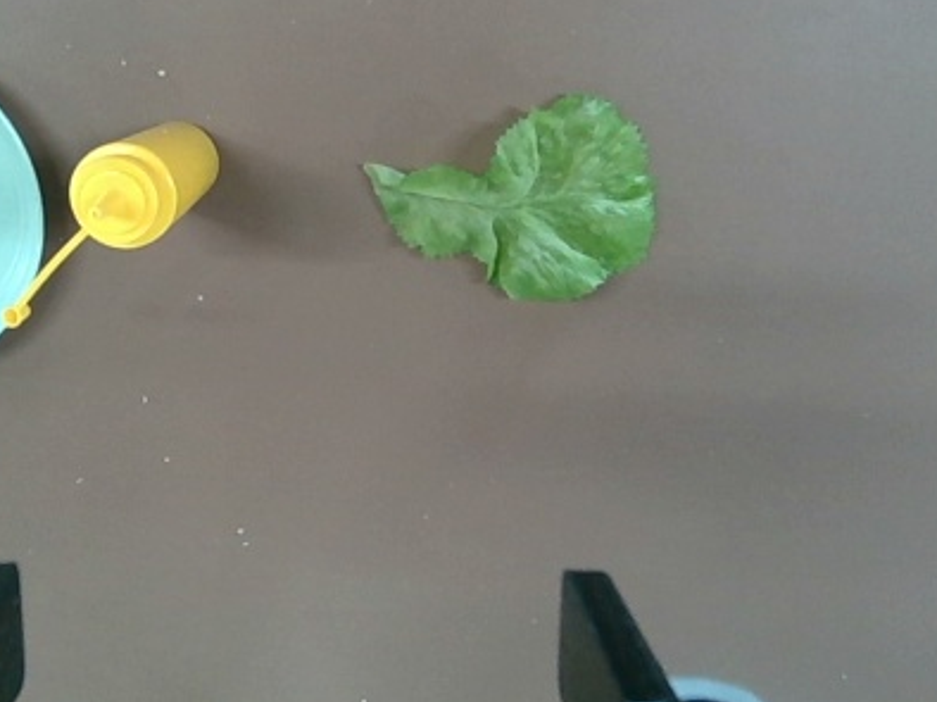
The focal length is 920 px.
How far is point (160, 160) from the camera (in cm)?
41.2
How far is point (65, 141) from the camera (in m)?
0.542
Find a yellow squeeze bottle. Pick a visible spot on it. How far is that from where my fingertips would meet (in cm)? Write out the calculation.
Where the fingertips would meet: at (299, 591), depth ≈ 16.4 cm
Yellow squeeze bottle: at (141, 182), depth ≈ 39.6 cm
Forward = object depth − fingertip depth = 39.6 − 16.4 = 23.2 cm
Right of the fingertips ≈ -8.3 cm
Down from the fingertips ≈ -9.2 cm
Total distance = √(forward² + right² + down²) = √(23.2² + (-8.3)² + (-9.2)²) = 26.3 cm
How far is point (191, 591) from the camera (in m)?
0.608
